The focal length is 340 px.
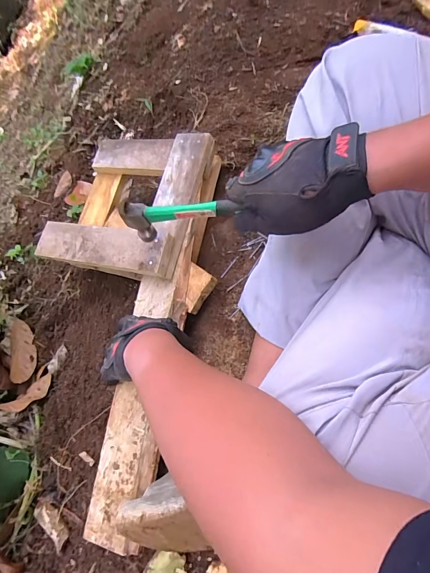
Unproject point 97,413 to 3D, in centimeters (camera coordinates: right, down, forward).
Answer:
(-18.9, 20.3, 55.3)

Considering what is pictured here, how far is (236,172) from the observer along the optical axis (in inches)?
24.33

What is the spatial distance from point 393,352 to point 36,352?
1.930ft

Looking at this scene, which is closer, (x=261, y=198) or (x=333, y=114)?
(x=261, y=198)

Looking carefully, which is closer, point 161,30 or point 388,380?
point 388,380

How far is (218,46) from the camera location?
2.359 ft

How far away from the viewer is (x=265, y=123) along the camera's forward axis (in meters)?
0.642

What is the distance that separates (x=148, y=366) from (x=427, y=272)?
312 mm

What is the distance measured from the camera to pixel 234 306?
53.5cm

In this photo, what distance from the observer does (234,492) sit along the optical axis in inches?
7.55

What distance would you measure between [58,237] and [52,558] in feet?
1.624

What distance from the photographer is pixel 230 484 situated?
0.645 ft

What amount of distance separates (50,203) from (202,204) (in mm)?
691

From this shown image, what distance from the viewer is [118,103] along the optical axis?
97.1 centimetres

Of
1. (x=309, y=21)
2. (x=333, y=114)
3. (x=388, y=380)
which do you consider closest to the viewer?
(x=388, y=380)

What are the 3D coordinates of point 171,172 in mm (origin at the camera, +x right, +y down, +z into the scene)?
(-69, -179, 543)

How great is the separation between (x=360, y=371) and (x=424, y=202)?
0.640ft

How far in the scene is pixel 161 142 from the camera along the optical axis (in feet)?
1.953

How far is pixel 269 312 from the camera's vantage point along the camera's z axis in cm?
44.3

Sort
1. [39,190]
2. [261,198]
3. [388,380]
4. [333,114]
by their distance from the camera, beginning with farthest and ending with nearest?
1. [39,190]
2. [333,114]
3. [261,198]
4. [388,380]

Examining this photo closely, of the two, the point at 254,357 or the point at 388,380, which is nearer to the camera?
the point at 388,380

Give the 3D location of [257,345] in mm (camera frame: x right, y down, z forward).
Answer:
(60, 84, 495)

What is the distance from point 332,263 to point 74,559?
21.84 inches
